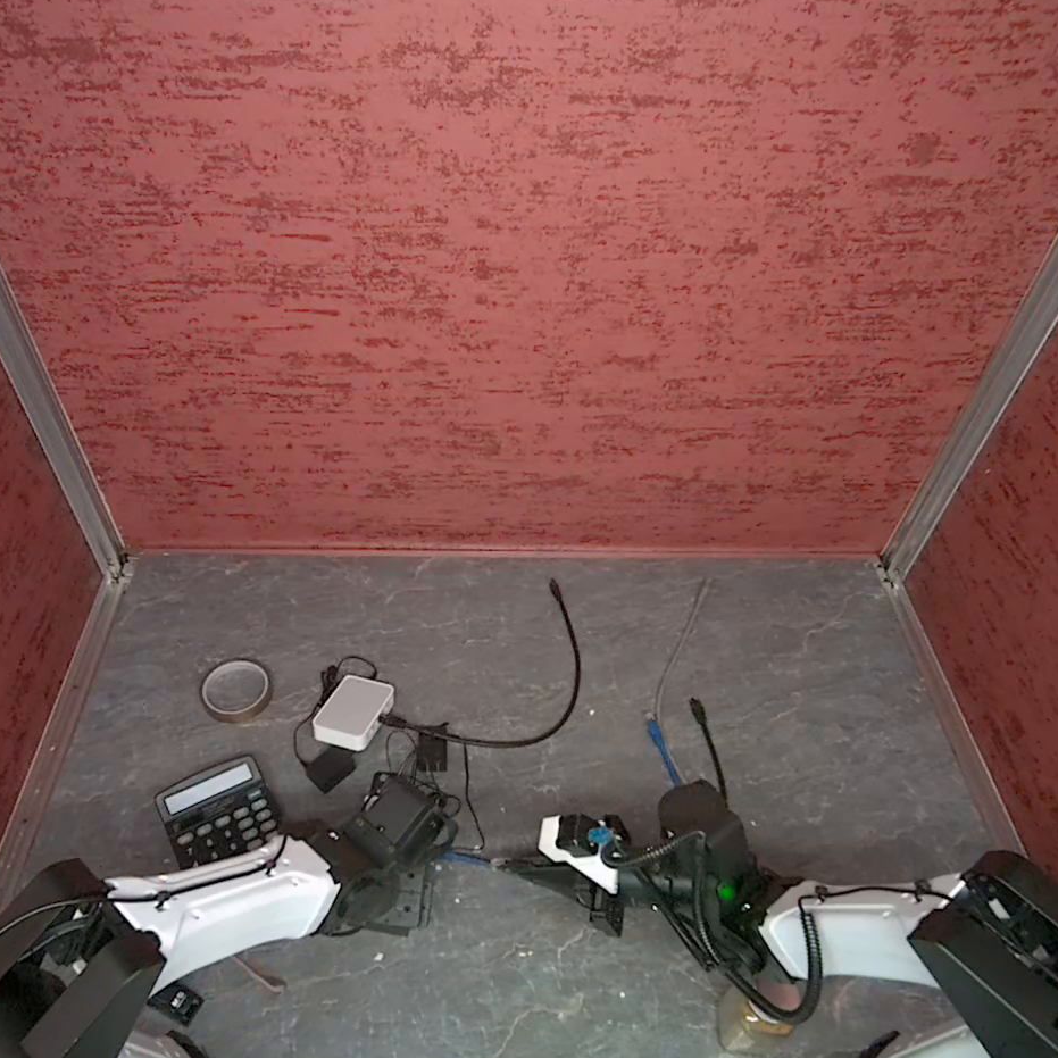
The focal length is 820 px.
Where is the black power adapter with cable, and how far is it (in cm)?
(328, 771), 99.0 cm
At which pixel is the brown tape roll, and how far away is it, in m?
(234, 689), 1.084 m
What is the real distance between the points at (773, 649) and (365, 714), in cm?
56.7
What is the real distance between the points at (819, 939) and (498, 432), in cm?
74.0
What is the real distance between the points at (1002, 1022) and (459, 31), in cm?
87.9
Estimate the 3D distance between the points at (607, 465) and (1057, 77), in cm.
59.5
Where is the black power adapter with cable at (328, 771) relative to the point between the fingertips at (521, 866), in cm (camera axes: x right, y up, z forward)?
-22.1, 7.1, 15.5
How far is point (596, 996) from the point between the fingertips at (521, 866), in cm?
15.4
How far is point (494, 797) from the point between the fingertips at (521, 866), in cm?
15.4
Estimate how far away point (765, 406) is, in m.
1.069
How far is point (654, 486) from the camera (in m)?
1.179
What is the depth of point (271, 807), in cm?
95.0
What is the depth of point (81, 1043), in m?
0.430
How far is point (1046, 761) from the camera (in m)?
0.966
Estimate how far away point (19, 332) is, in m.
0.982
